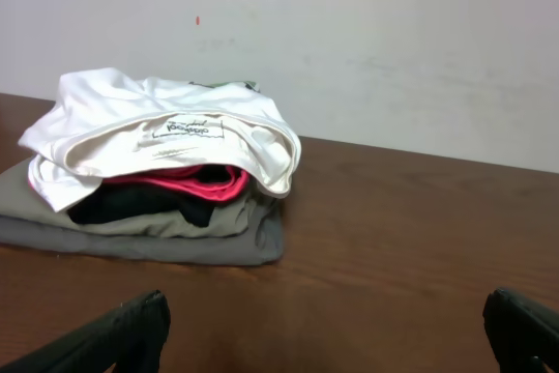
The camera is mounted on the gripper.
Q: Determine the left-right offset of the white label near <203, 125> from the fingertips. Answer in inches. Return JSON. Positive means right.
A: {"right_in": -4.3}
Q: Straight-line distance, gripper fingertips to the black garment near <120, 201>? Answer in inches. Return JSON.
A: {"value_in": 10.3}
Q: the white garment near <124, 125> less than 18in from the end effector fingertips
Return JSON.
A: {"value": true}
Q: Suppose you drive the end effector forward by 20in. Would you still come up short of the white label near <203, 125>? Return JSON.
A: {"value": false}
